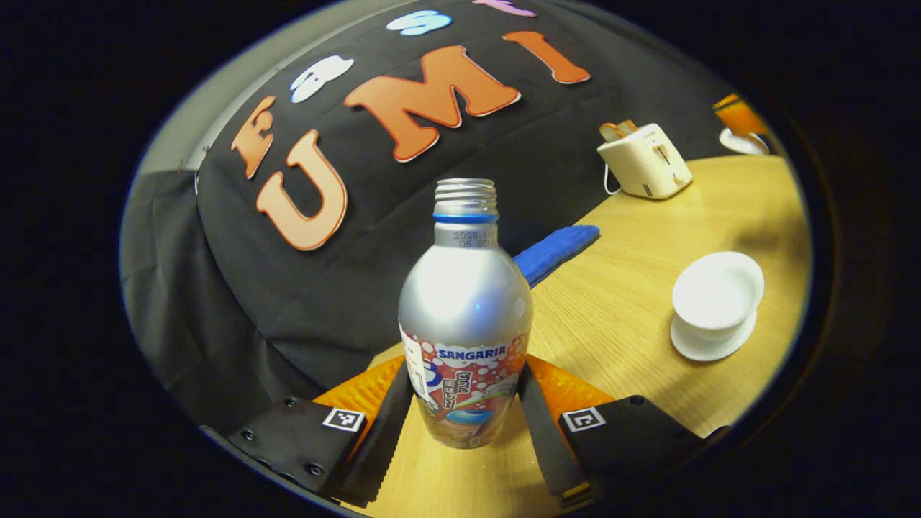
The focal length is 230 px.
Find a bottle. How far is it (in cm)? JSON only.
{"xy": [465, 314], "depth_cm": 8.5}
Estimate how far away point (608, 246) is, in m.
0.340
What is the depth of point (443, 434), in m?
0.112
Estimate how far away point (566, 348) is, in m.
0.220
